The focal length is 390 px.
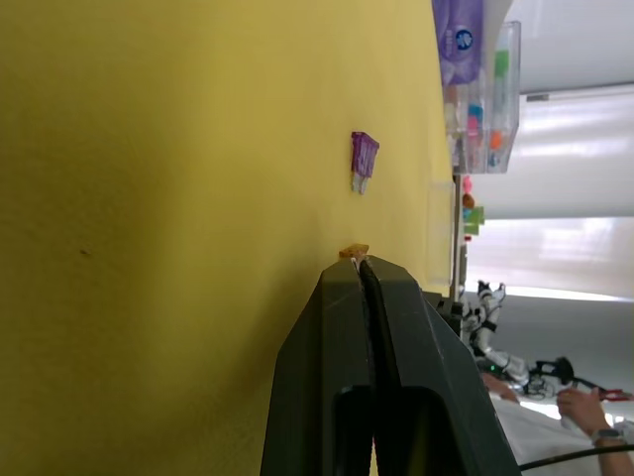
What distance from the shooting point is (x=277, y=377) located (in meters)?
0.066

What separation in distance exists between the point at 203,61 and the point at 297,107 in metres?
0.035

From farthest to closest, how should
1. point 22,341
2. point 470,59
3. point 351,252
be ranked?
point 470,59 → point 351,252 → point 22,341

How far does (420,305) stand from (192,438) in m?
0.046

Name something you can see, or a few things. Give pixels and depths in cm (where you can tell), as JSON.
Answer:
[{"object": "yellow fuse", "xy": [355, 251]}, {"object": "purple fuse", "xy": [363, 159], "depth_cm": 14.1}]

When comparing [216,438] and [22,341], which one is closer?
[22,341]

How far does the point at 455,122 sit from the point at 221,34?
0.623m

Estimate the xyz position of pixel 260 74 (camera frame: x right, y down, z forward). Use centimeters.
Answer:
(-1.1, -3.4, 8.3)

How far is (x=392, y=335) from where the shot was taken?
6.3cm

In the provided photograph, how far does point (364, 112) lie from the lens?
0.506ft

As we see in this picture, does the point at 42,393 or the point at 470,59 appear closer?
the point at 42,393

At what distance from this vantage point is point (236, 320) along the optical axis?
75 millimetres

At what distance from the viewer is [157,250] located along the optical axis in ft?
0.198

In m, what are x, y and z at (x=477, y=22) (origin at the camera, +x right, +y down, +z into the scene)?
(0.198, -0.253, 0.464)

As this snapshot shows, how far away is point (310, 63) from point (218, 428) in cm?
9.1

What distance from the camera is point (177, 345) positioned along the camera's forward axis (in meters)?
0.064

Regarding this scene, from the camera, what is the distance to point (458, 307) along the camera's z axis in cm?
21.5

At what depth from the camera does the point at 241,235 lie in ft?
0.253
